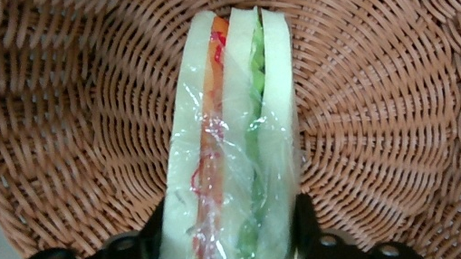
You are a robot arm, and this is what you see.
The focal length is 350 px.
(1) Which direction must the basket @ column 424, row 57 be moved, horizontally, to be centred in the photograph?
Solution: left
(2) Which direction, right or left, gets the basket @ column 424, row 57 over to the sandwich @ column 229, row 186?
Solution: left
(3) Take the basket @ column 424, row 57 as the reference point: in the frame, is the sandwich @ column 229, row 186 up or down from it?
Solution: down
